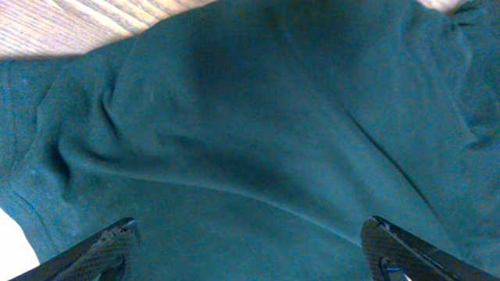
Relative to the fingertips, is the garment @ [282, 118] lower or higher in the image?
Higher.
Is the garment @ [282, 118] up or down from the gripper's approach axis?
Down.
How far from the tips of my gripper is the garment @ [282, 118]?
17.4 cm.
